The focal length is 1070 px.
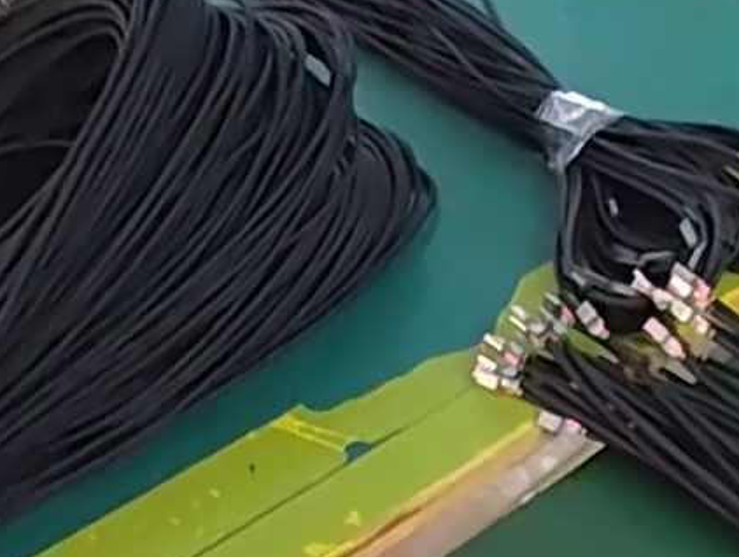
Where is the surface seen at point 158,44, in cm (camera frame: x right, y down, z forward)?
(-10.0, -11.1, 50.2)

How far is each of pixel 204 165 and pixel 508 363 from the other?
176mm

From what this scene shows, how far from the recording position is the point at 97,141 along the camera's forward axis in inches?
19.00

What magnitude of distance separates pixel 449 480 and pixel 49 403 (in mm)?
184

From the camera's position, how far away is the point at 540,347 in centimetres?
52.0

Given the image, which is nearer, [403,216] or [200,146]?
[200,146]

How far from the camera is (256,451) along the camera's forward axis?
51.3 cm

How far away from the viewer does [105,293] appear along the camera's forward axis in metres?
0.487

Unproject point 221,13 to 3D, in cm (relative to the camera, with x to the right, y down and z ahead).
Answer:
(-7.5, -13.4, 53.4)

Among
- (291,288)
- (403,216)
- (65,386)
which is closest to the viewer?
(65,386)

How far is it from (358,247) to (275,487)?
14.1 cm

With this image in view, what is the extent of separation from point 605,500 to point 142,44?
30.0 centimetres

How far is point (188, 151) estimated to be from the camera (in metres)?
0.500

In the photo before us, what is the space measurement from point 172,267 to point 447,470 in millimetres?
160

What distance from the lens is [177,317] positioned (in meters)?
0.506

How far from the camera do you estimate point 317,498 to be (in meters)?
0.488

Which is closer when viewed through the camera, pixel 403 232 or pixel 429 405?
pixel 429 405

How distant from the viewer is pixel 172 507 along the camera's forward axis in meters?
0.493

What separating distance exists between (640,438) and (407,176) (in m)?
0.210

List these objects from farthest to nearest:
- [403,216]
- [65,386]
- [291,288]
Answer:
[403,216], [291,288], [65,386]

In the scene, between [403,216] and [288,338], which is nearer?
[288,338]

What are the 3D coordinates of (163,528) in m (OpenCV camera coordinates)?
(-0.092, 0.112, 0.482)

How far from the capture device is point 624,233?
0.585 meters
